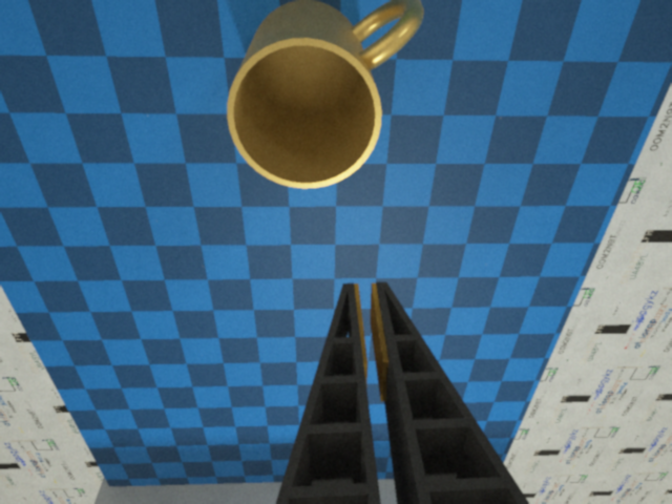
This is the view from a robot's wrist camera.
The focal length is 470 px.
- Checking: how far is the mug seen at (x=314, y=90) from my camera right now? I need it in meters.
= 0.310
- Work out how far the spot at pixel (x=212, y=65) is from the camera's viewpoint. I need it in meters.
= 0.301
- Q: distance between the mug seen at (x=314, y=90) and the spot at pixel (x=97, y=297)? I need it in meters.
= 0.270
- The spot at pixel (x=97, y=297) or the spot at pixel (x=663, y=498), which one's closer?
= spot at pixel (x=97, y=297)
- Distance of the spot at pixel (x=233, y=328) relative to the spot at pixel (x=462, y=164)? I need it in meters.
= 0.256
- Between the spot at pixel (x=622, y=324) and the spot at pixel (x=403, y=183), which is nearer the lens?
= spot at pixel (x=403, y=183)
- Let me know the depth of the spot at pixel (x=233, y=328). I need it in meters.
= 0.445
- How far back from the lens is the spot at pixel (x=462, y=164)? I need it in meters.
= 0.350
